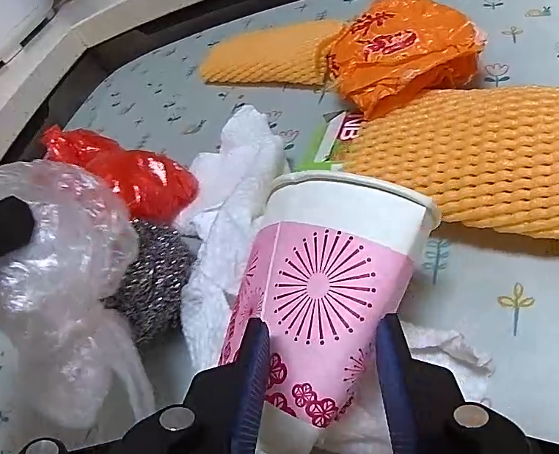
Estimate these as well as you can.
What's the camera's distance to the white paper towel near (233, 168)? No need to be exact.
~11 in

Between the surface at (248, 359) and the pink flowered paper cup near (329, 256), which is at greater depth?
the pink flowered paper cup near (329, 256)

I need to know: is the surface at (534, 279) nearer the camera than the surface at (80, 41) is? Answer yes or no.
yes

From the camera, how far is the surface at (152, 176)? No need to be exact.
~10 in

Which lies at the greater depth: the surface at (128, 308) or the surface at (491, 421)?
the surface at (128, 308)

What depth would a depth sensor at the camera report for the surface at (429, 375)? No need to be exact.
~3 in

